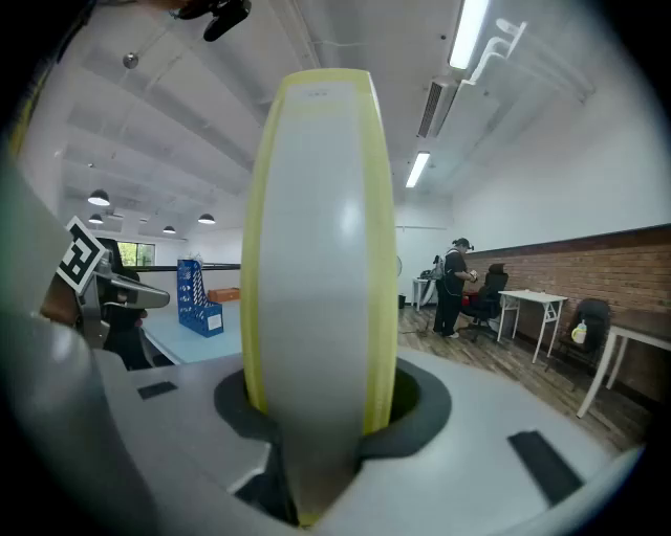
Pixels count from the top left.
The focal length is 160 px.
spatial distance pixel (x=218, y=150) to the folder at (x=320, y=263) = 4.40 meters.
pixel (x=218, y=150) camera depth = 2.55 meters.
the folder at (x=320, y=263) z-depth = 0.06 meters.
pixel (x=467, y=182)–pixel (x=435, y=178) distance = 0.78 meters.
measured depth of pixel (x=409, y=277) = 3.80 meters.
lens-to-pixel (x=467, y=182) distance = 2.65 meters.
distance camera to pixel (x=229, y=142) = 2.60 meters.
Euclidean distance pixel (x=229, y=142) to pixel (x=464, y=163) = 5.10 meters.
